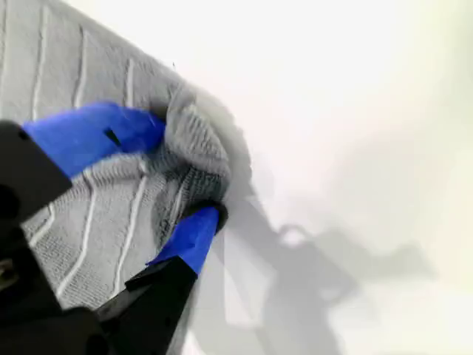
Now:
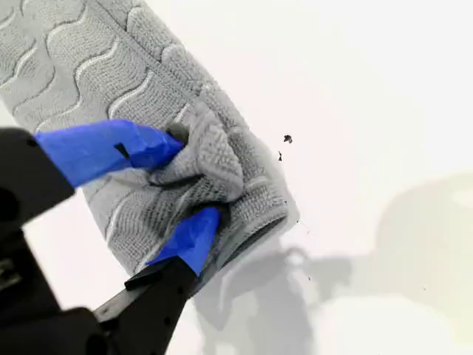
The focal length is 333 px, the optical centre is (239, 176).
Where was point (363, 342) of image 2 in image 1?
out of view
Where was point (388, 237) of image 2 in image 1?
out of view
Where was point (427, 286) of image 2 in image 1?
out of view
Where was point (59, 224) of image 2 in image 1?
out of view
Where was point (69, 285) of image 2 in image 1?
out of view
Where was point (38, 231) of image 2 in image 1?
out of view
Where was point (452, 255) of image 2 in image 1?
out of view
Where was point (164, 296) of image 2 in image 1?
on the gripper
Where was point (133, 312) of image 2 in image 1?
on the gripper
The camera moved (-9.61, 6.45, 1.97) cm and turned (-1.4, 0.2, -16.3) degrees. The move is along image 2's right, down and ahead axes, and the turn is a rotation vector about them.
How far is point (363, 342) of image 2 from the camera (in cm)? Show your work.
Match in image 1: out of view, so can't triangulate
Estimated depth ≈ 15.2 cm
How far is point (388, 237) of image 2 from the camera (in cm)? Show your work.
Match in image 1: out of view, so can't triangulate
Estimated depth ≈ 13.9 cm
